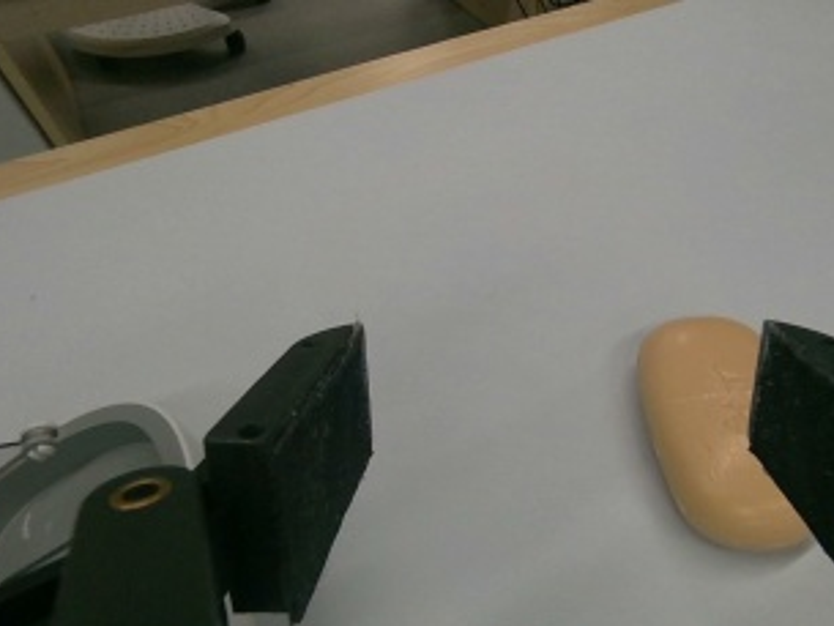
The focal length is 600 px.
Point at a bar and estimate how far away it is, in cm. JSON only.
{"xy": [715, 433], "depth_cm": 19.9}
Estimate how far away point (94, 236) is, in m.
0.301
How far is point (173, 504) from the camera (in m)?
0.063
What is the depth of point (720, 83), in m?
0.389
